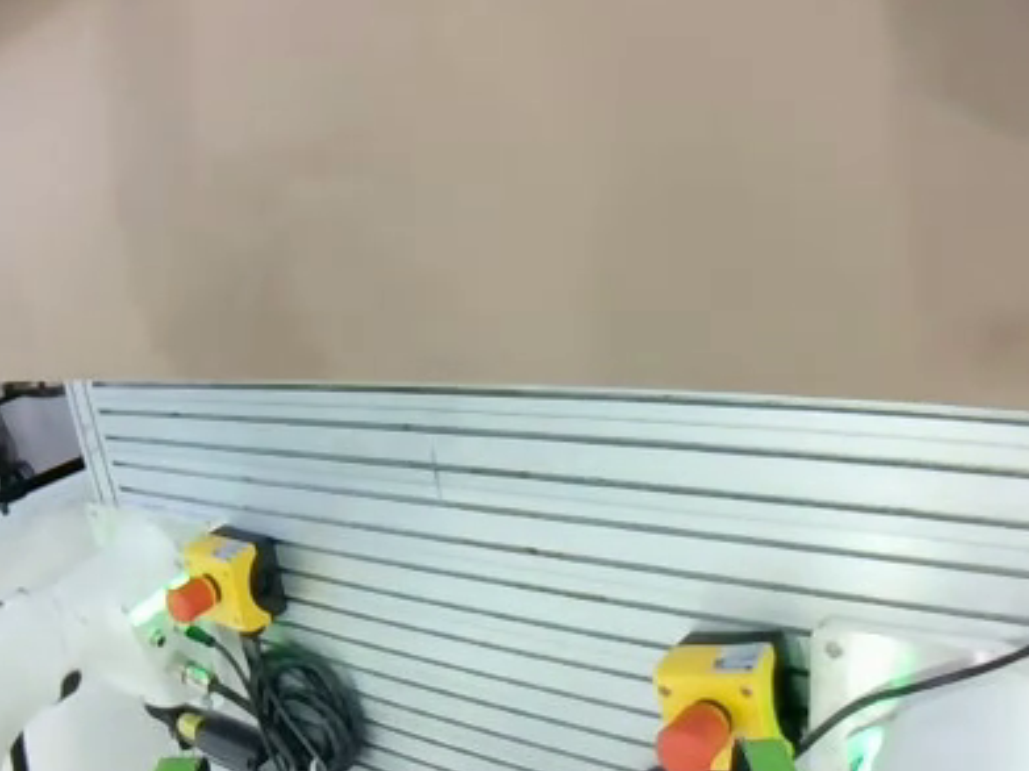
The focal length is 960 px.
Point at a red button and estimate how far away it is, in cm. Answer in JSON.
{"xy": [696, 740], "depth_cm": 55.0}
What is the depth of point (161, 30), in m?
0.525
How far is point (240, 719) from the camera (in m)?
1.018
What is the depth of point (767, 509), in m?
0.567
